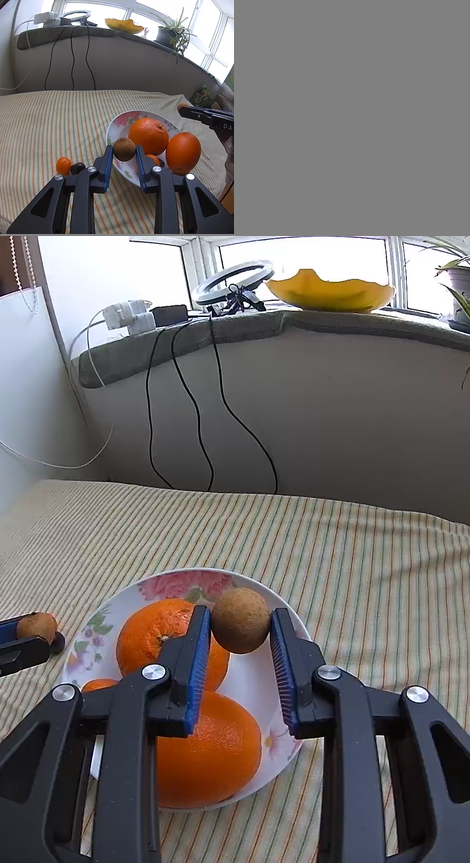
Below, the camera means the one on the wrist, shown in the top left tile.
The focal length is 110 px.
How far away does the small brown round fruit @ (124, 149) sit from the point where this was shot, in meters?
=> Close to 0.109 meters.
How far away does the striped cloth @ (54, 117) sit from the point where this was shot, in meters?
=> Close to 0.223 meters.
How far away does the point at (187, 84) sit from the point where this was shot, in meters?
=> Close to 0.641 meters.
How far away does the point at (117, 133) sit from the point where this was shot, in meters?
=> Close to 0.205 meters.
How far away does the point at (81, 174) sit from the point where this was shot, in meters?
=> Close to 0.073 meters.
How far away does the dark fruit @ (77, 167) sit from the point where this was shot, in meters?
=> Close to 0.142 meters.
